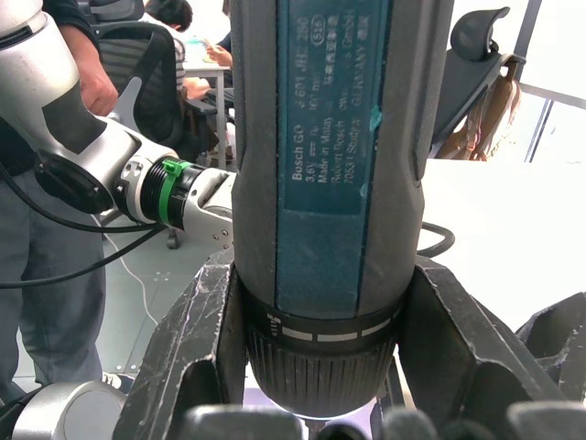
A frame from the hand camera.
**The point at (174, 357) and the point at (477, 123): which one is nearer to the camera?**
point at (174, 357)

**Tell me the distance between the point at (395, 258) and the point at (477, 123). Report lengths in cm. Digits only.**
126.5

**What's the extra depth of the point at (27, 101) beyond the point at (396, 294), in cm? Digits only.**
17.9

